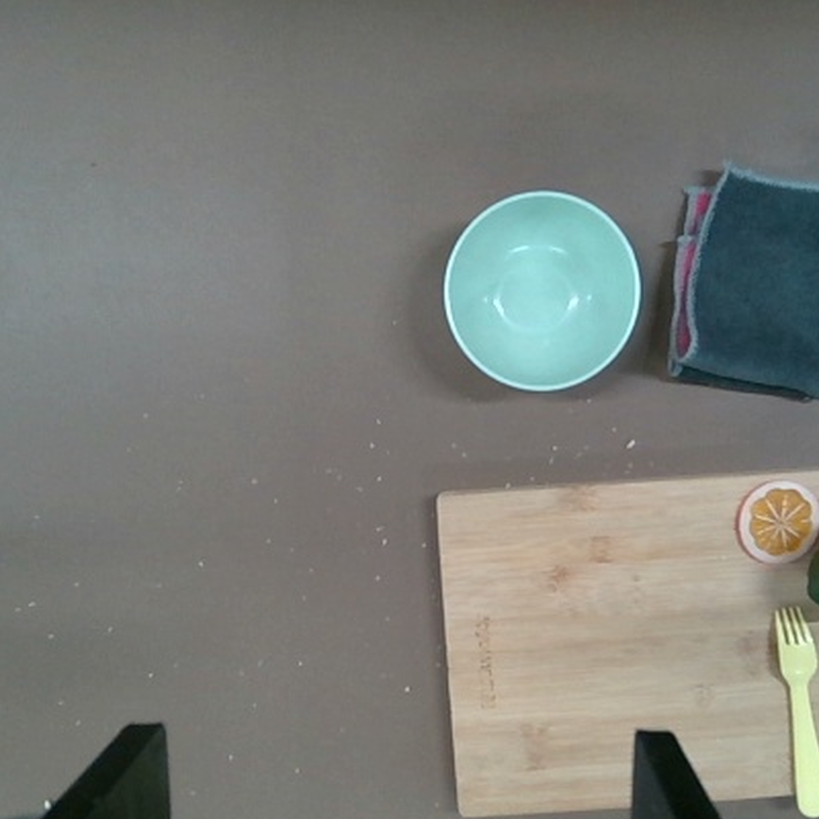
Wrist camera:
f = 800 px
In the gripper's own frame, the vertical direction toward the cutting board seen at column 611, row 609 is down.
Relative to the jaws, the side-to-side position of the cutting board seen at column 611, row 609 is 0.120 m right.
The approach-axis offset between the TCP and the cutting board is 0.379 m.
